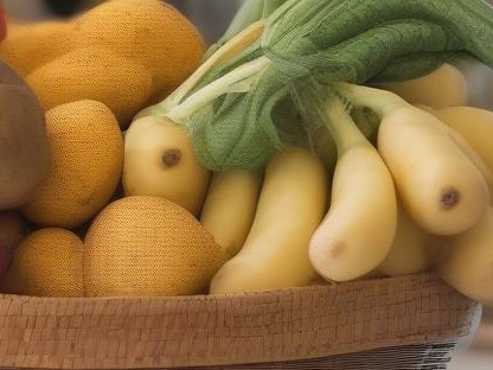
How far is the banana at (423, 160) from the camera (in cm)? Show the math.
Edge pixels: (374, 87), (456, 235)
Real size ≈ 8.0 cm
Size in pixels = sqrt((456 - 374)^2 + (235 - 87)^2) = 169 px
Focal length ≈ 3470 px
Depth = focal length * real size / size in pixels = 3470 * 8.0 / 169 = 164.3 cm
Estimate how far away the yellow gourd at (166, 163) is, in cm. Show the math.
Edge pixels: (123, 151), (210, 175)
Real size ≈ 4.4 cm
Size in pixels = sqrt((210 - 123)^2 + (175 - 151)^2) = 90 px
Depth = focal length * real size / size in pixels = 3470 * 4.4 / 90 = 169.6 cm
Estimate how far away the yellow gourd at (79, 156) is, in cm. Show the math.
Edge pixels: (93, 100), (65, 229)
Real size ≈ 6.4 cm
Size in pixels = sqrt((93 - 65)^2 + (229 - 100)^2) = 132 px
Depth = focal length * real size / size in pixels = 3470 * 6.4 / 132 = 168.2 cm
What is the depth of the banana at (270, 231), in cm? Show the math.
Edge pixels: (310, 152), (240, 295)
Real size ≈ 7.6 cm
Size in pixels = sqrt((310 - 240)^2 + (295 - 152)^2) = 159 px
Depth = focal length * real size / size in pixels = 3470 * 7.6 / 159 = 165.9 cm
